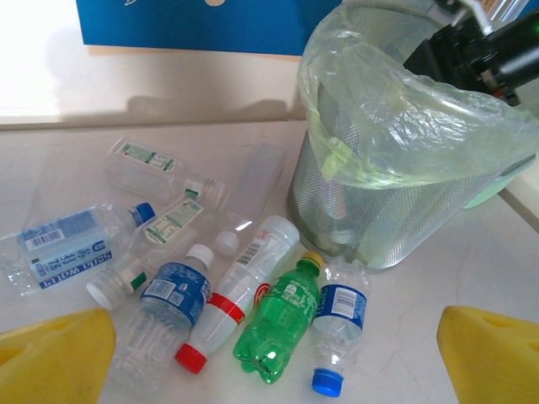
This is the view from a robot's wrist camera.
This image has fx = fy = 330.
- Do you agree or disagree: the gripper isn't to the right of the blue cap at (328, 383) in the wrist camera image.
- Agree.
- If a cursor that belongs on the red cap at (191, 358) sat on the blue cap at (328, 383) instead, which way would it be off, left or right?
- Right.
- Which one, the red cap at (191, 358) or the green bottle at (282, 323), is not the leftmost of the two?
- The green bottle.
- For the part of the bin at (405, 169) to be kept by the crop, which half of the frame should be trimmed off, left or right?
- Left.
